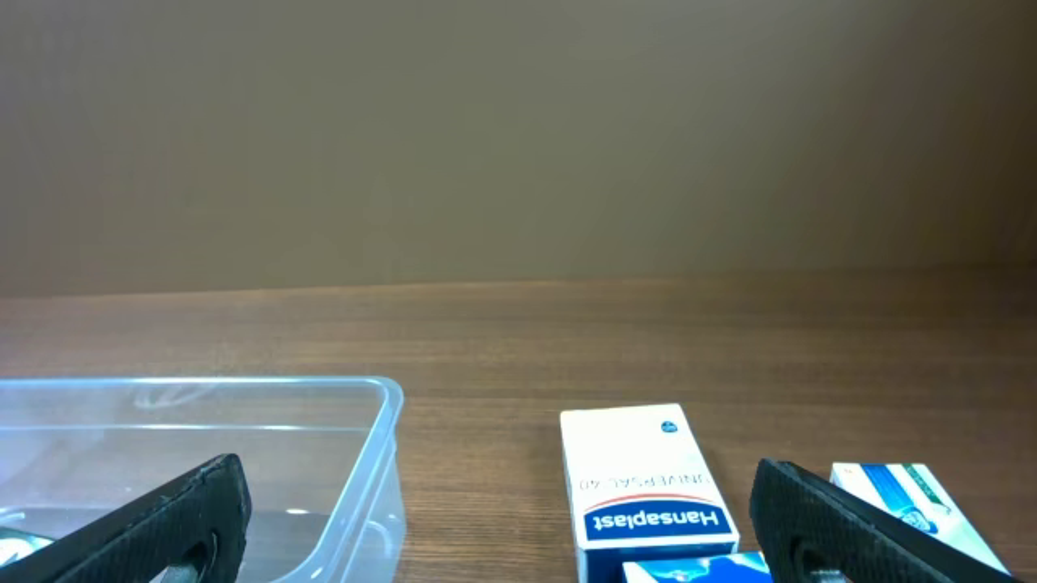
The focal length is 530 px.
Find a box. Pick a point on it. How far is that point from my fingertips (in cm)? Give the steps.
Where the fingertips would meet: at (512, 482), depth ≈ 9.5 cm
Box: at (645, 502), depth ≈ 27.9 cm
Forward = object depth - fingertip depth = 27.9 - 9.5 = 18.4 cm
Right of the fingertips ≈ 7.1 cm
Down from the fingertips ≈ 7.9 cm
Distance = √(forward² + right² + down²) = √(18.4² + 7.1² + 7.9²) = 21.2 cm
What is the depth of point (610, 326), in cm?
52.8
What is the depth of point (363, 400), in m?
0.29
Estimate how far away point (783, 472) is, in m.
0.09
